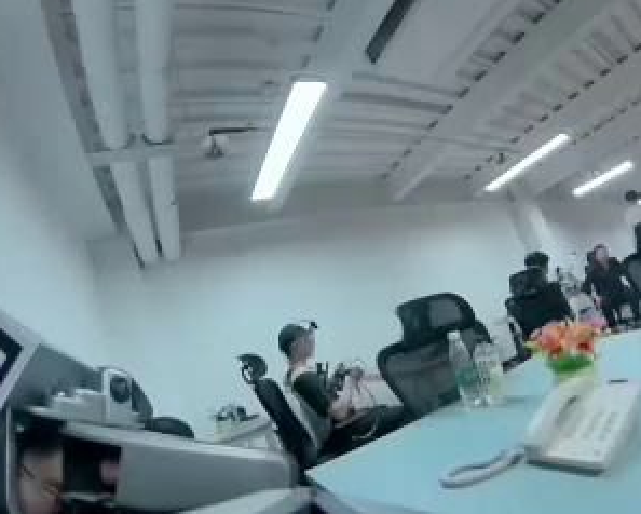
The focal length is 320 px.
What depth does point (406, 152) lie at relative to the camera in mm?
3820

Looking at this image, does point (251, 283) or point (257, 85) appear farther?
point (251, 283)

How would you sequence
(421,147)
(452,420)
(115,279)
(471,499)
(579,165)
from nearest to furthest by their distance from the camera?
1. (471,499)
2. (452,420)
3. (115,279)
4. (421,147)
5. (579,165)

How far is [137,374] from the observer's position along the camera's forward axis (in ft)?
8.508

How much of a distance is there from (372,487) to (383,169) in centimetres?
386.6

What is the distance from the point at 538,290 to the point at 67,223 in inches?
154.68

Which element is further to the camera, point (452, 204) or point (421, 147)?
point (452, 204)

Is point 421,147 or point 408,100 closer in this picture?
point 408,100

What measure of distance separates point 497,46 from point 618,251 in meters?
4.337

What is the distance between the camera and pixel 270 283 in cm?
329.1

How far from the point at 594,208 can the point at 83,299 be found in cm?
727.6

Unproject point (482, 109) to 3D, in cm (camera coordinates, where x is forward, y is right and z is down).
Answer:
(292.1, 152.0, -145.7)

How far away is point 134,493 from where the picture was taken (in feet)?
0.323

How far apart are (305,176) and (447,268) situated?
6.690ft

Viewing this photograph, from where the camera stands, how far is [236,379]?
2.848 meters

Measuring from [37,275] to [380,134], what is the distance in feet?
10.595

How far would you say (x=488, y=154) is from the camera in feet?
13.535

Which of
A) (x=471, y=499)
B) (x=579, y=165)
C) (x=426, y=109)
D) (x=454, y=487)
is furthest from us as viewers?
(x=579, y=165)

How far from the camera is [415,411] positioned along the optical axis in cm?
93.1

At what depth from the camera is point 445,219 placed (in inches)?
166.85

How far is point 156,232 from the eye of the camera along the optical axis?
281.5 centimetres

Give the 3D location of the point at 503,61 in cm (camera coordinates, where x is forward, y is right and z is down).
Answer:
(262.2, 161.8, -182.1)

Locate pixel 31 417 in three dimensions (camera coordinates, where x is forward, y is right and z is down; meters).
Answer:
(0.109, -0.135, 0.067)
